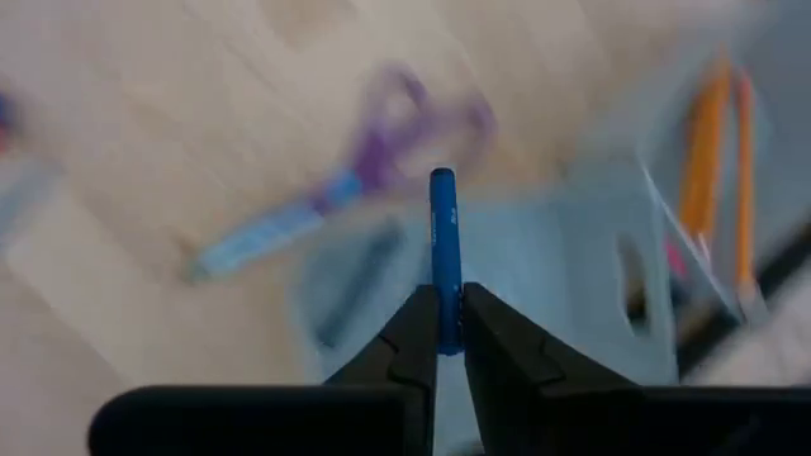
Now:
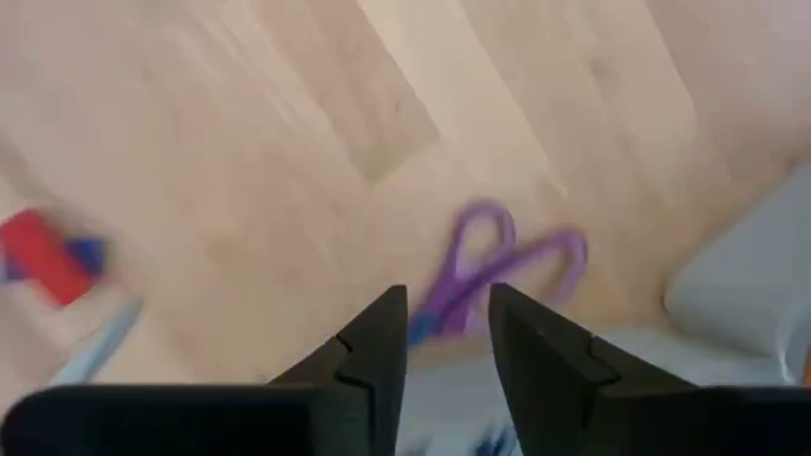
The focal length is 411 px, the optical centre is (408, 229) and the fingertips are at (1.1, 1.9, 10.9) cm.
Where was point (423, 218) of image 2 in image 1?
[338, 81]
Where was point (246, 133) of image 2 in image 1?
out of view
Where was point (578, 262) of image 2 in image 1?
[487, 130]
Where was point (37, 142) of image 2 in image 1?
out of view
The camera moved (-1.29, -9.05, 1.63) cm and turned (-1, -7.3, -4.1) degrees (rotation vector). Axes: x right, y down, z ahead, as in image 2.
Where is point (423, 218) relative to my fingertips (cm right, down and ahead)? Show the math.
In image 1: (338, 81)
Lens distortion: small
With the camera's turn undone = (338, 81) rotated by (1, 7.3, 4.1) degrees = (402, 72)
Shift in y = 72 - 218 = -146 px
Pixels from centre = 72 - 229 = -157 px
Depth = (focal length * move down - pixels from centre * move ahead) / shift = (411 * (-9.05) - (-157) * 1.63) / (-146) = (-3719.55 - (-255.91)) / (-146) = -3463.64 / (-146) = 23.7 cm
Right of the camera = (x - centre x) * depth / focal length = (423 - 408) * 23.7 / 411 = 0.9 cm
Down from the camera = (y - centre y) * depth / focal length = (218 - 229) * 23.7 / 411 = -0.6 cm
From the fingertips = (right, down, depth) - fingertips = (0.9, -0.6, 23.7) - (1.1, 1.9, 10.9) = (-0.2, -2.5, 12.8) cm
Is that point where the fingertips would close? no
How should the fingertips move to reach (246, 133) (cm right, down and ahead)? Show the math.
In image 1: out of view, so can't triangulate
Depth by eye ~ 21.5 cm
Right of the camera = (x - centre x) * depth / focal length = (246 - 408) * 21.5 / 411 = -8.5 cm
Down from the camera = (y - centre y) * depth / focal length = (133 - 229) * 21.5 / 411 = -5.0 cm
From the fingertips = (right, down, depth) - fingertips = (-8.5, -5.0, 21.5) - (1.1, 1.9, 10.9) = (-9.6, -6.9, 10.6) cm
Is that point where the fingertips would close? no
